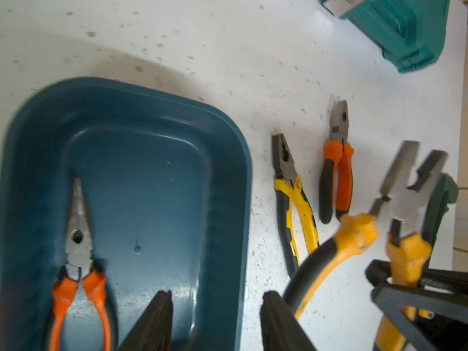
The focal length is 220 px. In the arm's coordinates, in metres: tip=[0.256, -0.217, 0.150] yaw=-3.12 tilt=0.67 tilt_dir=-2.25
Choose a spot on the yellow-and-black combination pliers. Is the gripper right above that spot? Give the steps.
Yellow-and-black combination pliers: at (292, 199)
Going straight down, the gripper lands at: (155, 235)
Error right in the image ≈ 0.169 m
Error up in the image ≈ 0.027 m
Image right, in the arm's axes = (cos(yaw), sin(yaw)) = (cos(-3.12), sin(-3.12)) = (-1.000, -0.022)
Image up, in the arm's axes = (-sin(yaw), cos(yaw)) = (0.022, -1.000)
Move = error right × image right + error up × image up = 0.169 × (-1.000, -0.022) + 0.027 × (0.022, -1.000) = (-0.168, -0.031) m
New position = tip + move = (0.256, -0.217) + (-0.168, -0.031) = (0.088, -0.248) m
Distance to move = √((-0.168)² + (-0.031)²) = 0.171 m
Lined up (within 0.02 m)? 0.171 ≥ 0.02, so no
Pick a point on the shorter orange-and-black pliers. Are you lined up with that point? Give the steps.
Shorter orange-and-black pliers: at (337, 178)
Going straight down, the gripper lands at: (155, 235)
Error right in the image ≈ 0.249 m
Error up in the image ≈ 0.052 m
Image right, in the arm's axes = (cos(yaw), sin(yaw)) = (cos(-3.12), sin(-3.12)) = (-1.000, -0.022)
Image up, in the arm's axes = (-sin(yaw), cos(yaw)) = (0.022, -1.000)
Move = error right × image right + error up × image up = 0.249 × (-1.000, -0.022) + 0.052 × (0.022, -1.000) = (-0.248, -0.057) m
New position = tip + move = (0.256, -0.217) + (-0.248, -0.057) = (0.008, -0.274) m
Distance to move = √((-0.248)² + (-0.057)²) = 0.254 m
Lined up (within 0.02 m)? 0.254 ≥ 0.02, so no
